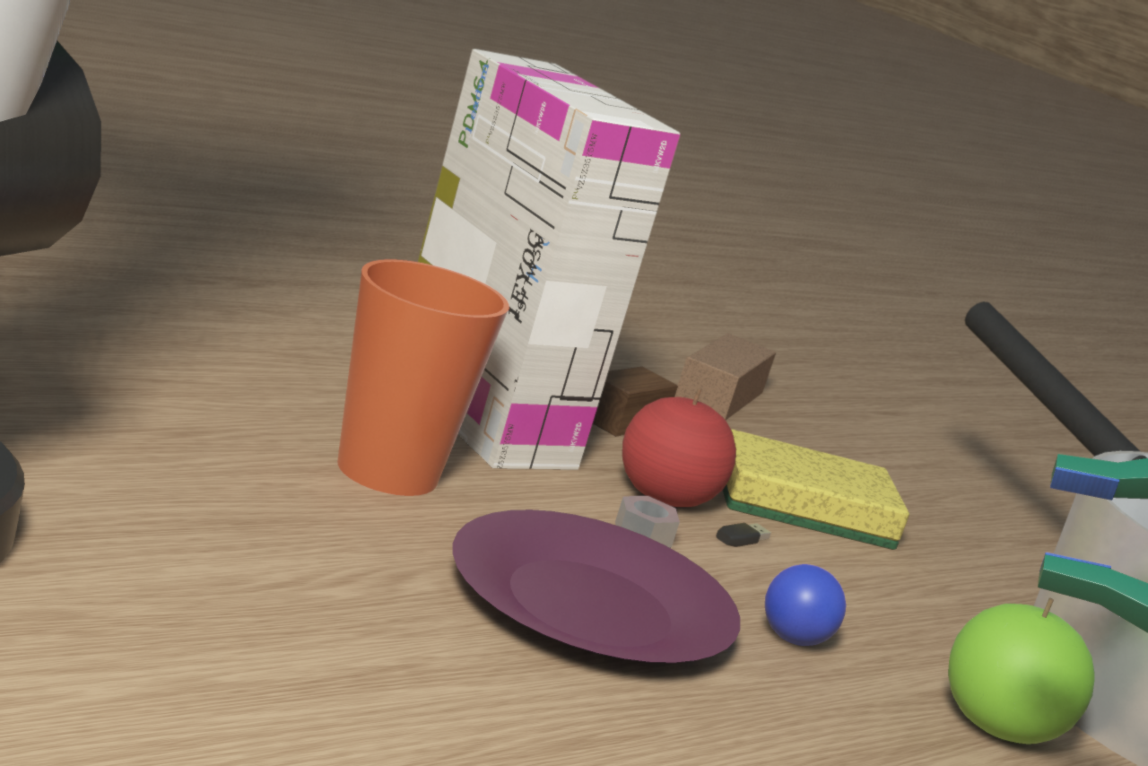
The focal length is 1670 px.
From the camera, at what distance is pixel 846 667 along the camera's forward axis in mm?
877

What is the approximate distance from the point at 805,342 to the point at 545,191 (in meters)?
0.542

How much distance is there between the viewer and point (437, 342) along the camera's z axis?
2.891ft

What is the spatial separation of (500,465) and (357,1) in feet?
5.595

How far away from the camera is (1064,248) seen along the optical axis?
2.247 m

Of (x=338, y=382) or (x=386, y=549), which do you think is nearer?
(x=386, y=549)

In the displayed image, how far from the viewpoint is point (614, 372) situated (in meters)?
1.121

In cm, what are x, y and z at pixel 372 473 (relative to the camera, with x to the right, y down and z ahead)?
(-11.1, 5.0, 91.6)

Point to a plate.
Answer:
[596,586]

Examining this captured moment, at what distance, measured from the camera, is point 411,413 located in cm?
89.9

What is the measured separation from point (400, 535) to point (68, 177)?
0.274m

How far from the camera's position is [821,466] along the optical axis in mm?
1076

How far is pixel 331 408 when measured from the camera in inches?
39.85

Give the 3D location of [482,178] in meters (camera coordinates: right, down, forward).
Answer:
(-0.056, -0.125, 1.017)

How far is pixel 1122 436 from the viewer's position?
100.0 cm

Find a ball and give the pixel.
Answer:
(804,604)

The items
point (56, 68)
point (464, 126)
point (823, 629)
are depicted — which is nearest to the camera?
point (56, 68)

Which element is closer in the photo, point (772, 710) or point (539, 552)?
point (772, 710)

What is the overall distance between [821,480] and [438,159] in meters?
0.779
